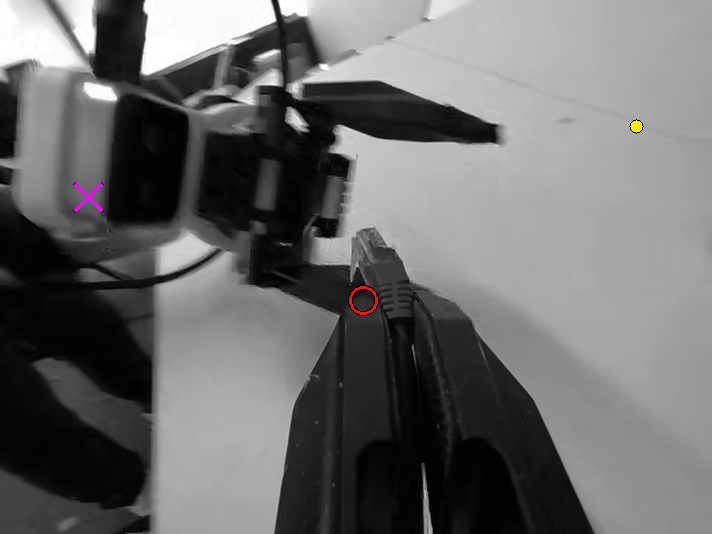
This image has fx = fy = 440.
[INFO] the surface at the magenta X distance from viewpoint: 11.7 cm
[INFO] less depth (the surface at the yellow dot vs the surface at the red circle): the surface at the red circle
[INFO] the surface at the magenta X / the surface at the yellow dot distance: 34.6 cm
